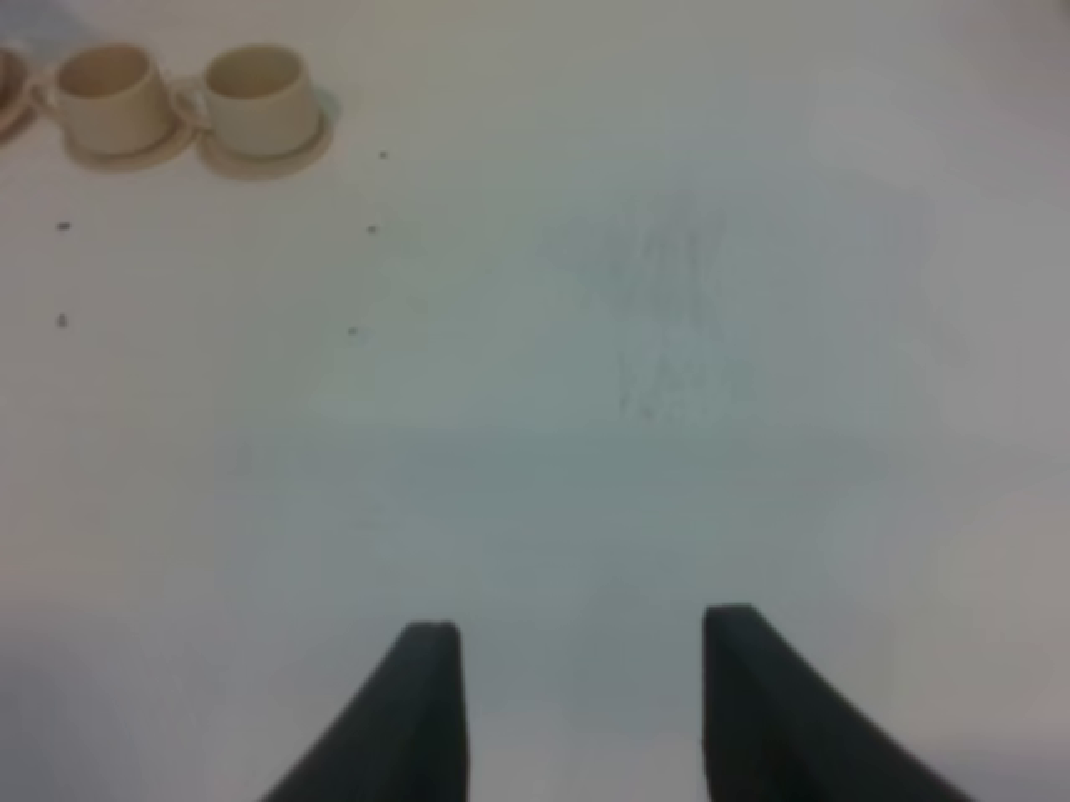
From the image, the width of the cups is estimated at 55mm.
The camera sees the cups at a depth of 493mm.
